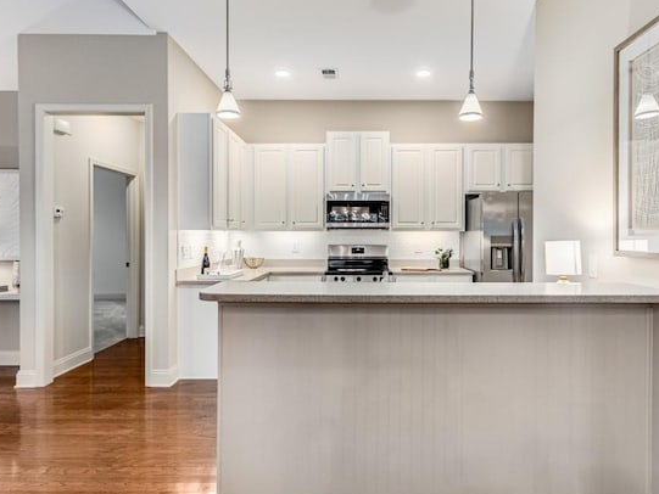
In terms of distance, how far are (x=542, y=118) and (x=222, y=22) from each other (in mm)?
2510

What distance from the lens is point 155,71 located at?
3.80 metres

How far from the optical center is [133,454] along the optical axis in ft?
9.00

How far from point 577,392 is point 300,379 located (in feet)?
4.15

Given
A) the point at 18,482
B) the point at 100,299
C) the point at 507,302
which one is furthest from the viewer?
the point at 100,299

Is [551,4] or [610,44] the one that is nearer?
[610,44]

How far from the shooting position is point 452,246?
5.41 metres

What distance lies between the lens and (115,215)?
29.0ft

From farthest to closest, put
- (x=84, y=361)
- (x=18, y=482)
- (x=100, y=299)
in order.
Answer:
(x=100, y=299) → (x=84, y=361) → (x=18, y=482)

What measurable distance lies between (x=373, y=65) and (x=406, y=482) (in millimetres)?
3575

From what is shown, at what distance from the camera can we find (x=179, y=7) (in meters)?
3.24

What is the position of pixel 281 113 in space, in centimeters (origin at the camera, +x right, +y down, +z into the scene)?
(-59, -166, 547)

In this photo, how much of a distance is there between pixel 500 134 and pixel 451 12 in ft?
8.10

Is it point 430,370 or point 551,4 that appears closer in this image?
point 430,370

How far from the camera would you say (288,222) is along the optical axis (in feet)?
17.2

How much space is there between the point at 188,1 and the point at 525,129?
13.3ft

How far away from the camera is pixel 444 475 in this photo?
2.04m

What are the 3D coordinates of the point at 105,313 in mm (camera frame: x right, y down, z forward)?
(-3679, 1084, 7524)

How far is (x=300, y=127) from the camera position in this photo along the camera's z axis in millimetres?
5460

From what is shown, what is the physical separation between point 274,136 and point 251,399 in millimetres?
3984

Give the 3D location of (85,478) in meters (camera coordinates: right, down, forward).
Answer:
(-1.30, 1.24, 2.49)

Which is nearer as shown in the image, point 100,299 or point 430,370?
point 430,370

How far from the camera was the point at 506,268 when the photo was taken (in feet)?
14.5
